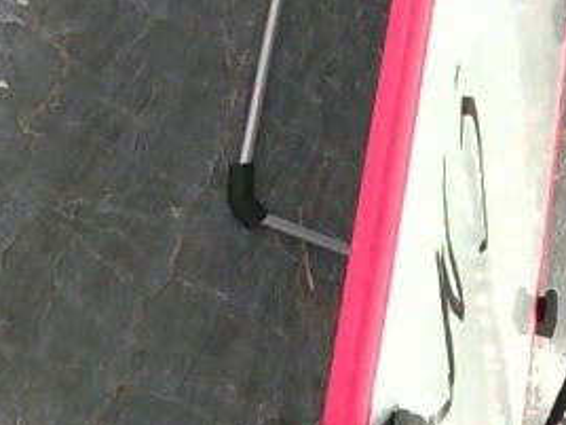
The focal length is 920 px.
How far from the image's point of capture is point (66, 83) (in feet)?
1.106

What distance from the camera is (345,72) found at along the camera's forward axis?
40.6 centimetres

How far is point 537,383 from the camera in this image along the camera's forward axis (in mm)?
439

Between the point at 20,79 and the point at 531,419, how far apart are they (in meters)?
0.278

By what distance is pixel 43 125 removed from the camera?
330 mm

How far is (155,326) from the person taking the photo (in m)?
0.337

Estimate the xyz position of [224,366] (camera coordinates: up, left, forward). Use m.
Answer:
(-0.059, 0.022, 0.349)

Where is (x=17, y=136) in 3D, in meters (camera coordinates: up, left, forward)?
(0.025, 0.090, 0.324)

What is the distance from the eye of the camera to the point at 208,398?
0.343m

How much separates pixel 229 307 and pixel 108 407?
61mm

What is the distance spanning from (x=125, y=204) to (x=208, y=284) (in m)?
0.043

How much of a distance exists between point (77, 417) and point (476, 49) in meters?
0.203

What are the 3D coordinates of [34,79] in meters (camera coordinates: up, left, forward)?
(0.045, 0.085, 0.331)

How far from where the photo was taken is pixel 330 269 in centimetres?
38.4

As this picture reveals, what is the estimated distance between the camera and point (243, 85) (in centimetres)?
37.7

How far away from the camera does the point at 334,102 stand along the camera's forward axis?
0.400m

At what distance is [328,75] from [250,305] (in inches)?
4.26
